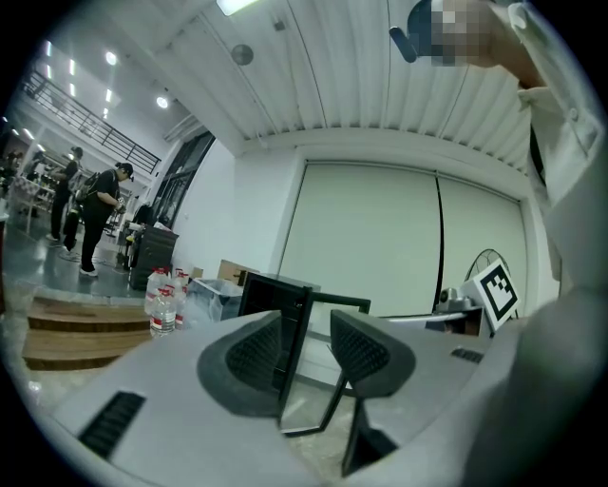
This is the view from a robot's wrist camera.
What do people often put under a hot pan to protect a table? A trivet or heat-proof mat
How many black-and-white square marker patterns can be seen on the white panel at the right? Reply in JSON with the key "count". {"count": 1}
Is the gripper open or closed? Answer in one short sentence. The gripper is open.
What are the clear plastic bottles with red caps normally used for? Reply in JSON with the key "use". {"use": "holding drinking water"}
In three-dimensional space, how far apart are the spot near <265, 296> and pixel <326, 203>? 1.24 m
